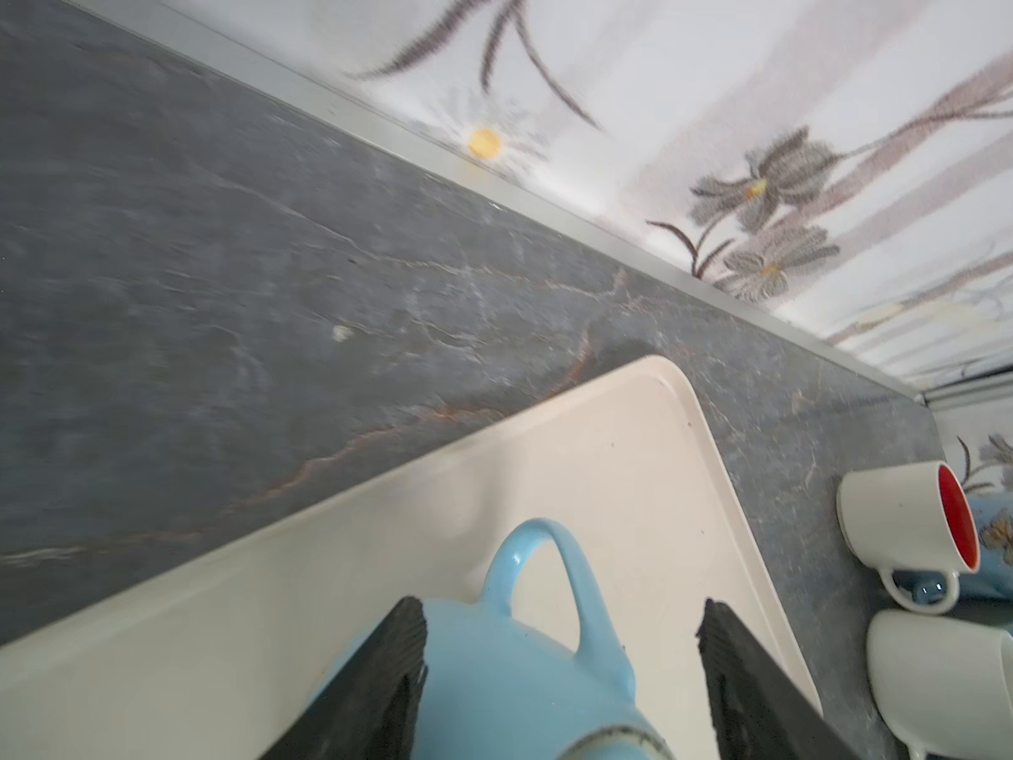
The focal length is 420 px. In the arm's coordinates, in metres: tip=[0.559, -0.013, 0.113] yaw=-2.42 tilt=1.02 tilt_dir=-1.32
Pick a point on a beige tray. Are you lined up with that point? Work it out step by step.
Beige tray: pixel (180, 671)
Spot straight below the gripper: (416, 599)
Error right in the picture: about -0.067 m
Error up in the picture: about -0.016 m
Picture right, in the arm's axes = (cos(yaw), sin(yaw)) = (cos(-2.42), sin(-2.42)) = (-0.751, -0.661)
Picture up, in the arm's axes = (-sin(yaw), cos(yaw)) = (0.661, -0.751)
Move = error right * picture right + error up * picture up = -0.067 * (-0.751, -0.661) + (-0.016) * (0.661, -0.751) = (0.040, 0.056) m
Target = tip + move = (0.559, -0.013) + (0.040, 0.056) = (0.599, 0.043) m
Length of the move = sqrt(0.040^2 + 0.056^2) = 0.069 m
Lined up (within 0.02 m)? 0.069 >= 0.02, so no
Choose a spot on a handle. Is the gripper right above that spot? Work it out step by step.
Handle: pixel (902, 597)
Spot straight below the gripper: (416, 599)
Error right in the picture: about 0.422 m
Error up in the picture: about -0.017 m
Picture right, in the arm's axes = (cos(yaw), sin(yaw)) = (cos(-2.42), sin(-2.42)) = (-0.751, -0.661)
Picture up, in the arm's axes = (-sin(yaw), cos(yaw)) = (0.661, -0.751)
Move = error right * picture right + error up * picture up = 0.422 * (-0.751, -0.661) + (-0.017) * (0.661, -0.751) = (-0.328, -0.266) m
Target = tip + move = (0.559, -0.013) + (-0.328, -0.266) = (0.231, -0.279) m
Length of the move = sqrt((-0.328)^2 + (-0.266)^2) = 0.422 m
Lined up (within 0.02 m)? 0.422 >= 0.02, so no
